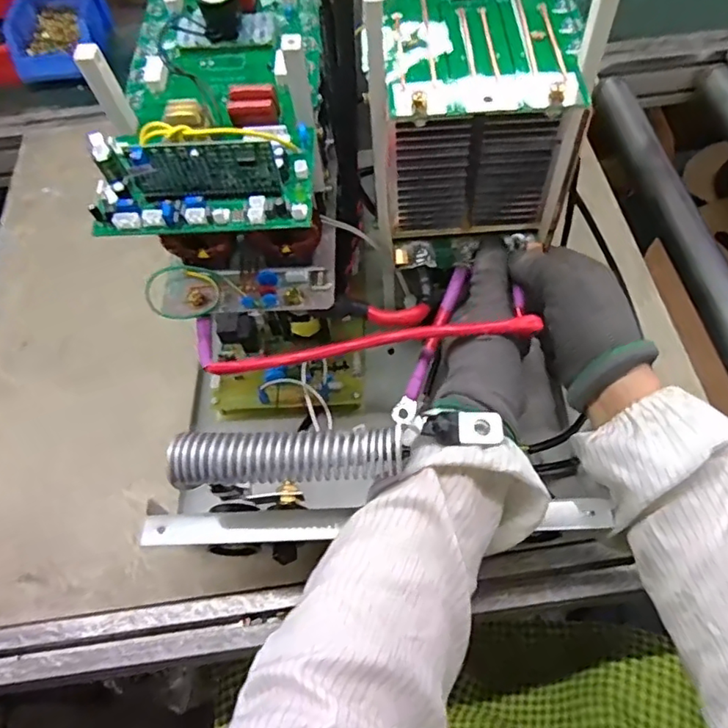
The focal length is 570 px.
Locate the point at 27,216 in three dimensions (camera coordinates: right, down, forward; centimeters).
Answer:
(-37.7, -16.6, 66.0)

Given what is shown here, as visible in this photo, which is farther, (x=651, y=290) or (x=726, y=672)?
(x=651, y=290)

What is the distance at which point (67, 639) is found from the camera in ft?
1.424

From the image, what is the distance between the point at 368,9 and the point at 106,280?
38.8cm

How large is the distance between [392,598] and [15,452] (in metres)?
0.400

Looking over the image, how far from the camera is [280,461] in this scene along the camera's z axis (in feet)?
1.115

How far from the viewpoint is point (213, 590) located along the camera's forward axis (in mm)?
447

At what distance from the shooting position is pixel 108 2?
843 mm

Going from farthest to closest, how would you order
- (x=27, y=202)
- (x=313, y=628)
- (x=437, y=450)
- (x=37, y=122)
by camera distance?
(x=37, y=122) → (x=27, y=202) → (x=437, y=450) → (x=313, y=628)

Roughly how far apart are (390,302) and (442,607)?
29.3 centimetres

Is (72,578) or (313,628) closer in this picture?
(313,628)

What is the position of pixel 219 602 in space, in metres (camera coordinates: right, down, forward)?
(-0.111, 0.185, 0.444)

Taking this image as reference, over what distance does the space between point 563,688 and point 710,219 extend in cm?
68.8

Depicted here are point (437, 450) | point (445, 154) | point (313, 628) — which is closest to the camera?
point (313, 628)

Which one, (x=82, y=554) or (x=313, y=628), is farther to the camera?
(x=82, y=554)

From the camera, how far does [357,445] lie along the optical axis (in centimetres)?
33.9

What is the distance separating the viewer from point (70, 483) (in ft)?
1.659

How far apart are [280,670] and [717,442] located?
26.8cm

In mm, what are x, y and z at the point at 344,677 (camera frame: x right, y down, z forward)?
(-9, 148, 267)

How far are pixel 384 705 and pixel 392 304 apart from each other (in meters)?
0.337

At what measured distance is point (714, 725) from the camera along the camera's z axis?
1.002 feet

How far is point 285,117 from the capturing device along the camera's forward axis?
0.353m

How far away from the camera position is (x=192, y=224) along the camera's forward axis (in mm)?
325
